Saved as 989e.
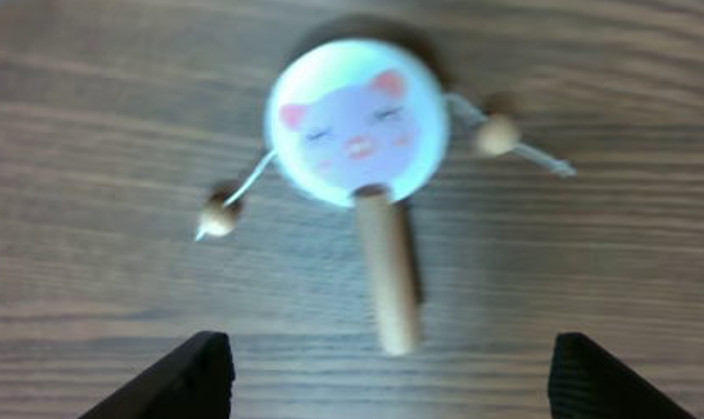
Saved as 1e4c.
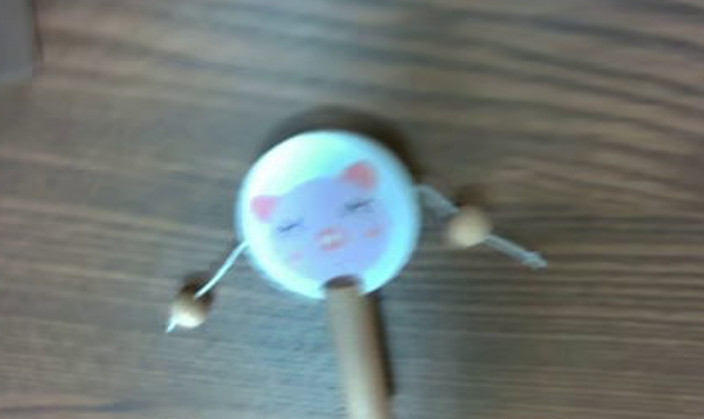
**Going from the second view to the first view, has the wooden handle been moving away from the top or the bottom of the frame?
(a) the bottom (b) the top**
a

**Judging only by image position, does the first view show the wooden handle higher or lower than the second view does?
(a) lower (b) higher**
b

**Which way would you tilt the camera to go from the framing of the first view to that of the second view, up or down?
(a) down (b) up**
b

